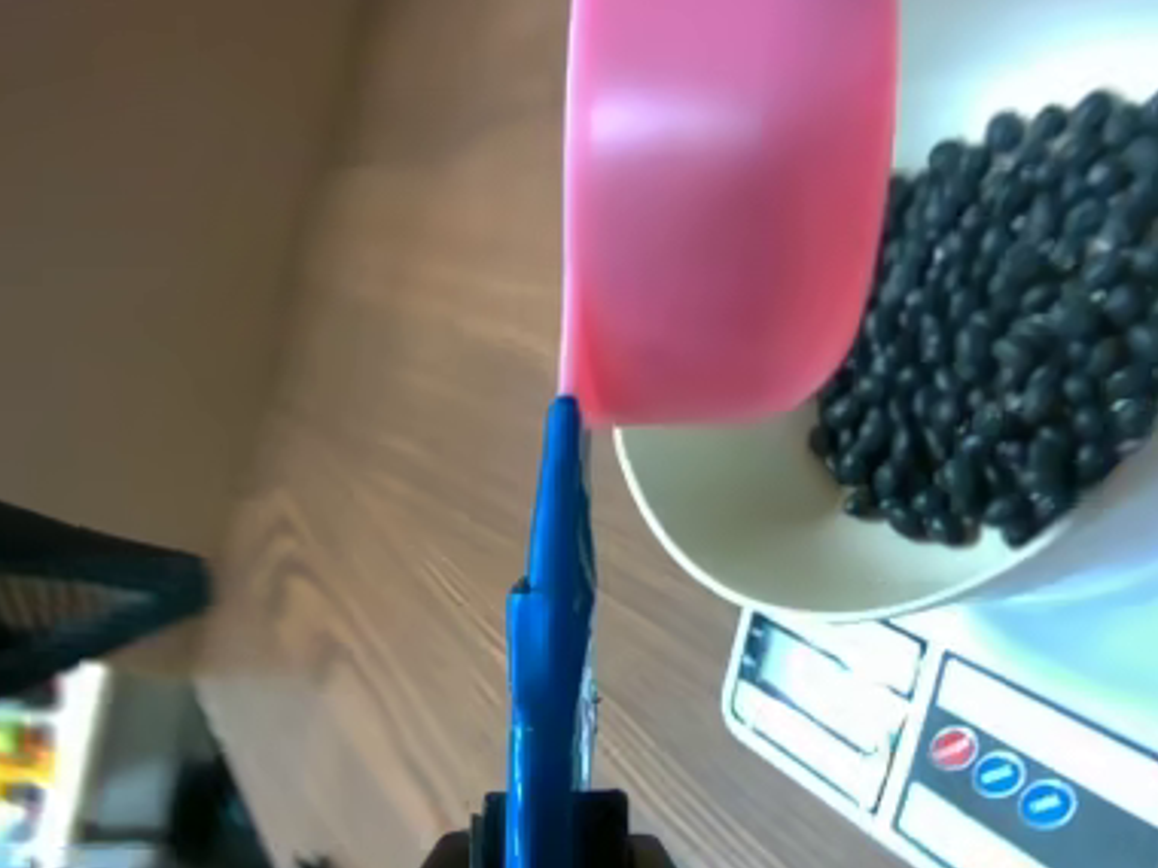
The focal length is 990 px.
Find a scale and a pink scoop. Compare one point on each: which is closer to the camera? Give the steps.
Scale: at (1031, 732), depth ≈ 24.4 cm
Pink scoop: at (732, 65), depth ≈ 11.0 cm
Depths: 11.0 < 24.4
Closer: pink scoop
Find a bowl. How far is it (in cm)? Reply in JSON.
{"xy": [1016, 38], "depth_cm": 23.8}
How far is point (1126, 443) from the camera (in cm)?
21.3
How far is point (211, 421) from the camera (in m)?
0.924
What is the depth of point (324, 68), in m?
0.863
